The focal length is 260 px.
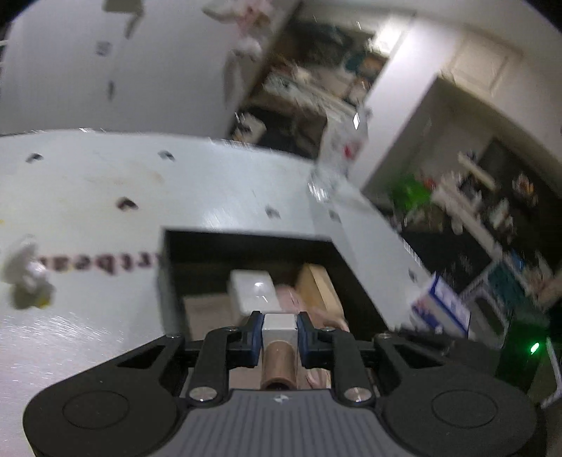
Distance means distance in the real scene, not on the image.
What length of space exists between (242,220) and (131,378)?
336mm

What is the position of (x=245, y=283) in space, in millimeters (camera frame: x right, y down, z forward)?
(-35, 27, 260)

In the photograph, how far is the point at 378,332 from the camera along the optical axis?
9.84 inches

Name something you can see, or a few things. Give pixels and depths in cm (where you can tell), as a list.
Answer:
- small white-capped brown tube (279, 325)
- wooden block (320, 285): 28.9 cm
- open black box (169, 267): 18.1 cm
- white adapter (255, 288): 26.1 cm

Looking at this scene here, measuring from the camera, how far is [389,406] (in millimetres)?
53

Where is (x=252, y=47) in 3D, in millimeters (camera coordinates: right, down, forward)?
(-113, -836, 801)

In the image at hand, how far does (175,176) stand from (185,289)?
0.746ft

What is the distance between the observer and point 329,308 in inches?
10.59

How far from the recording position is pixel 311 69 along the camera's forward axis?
2.676 m

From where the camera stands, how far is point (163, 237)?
0.664ft

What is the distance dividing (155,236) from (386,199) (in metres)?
1.884

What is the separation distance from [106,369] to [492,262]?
161.1 centimetres

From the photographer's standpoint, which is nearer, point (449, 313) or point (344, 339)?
point (344, 339)

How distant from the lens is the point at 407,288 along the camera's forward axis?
0.460 meters

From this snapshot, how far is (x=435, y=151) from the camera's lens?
174.5 cm

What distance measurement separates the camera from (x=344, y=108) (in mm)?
1852

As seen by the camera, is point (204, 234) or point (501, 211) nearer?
point (204, 234)

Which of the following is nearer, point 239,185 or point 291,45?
point 239,185
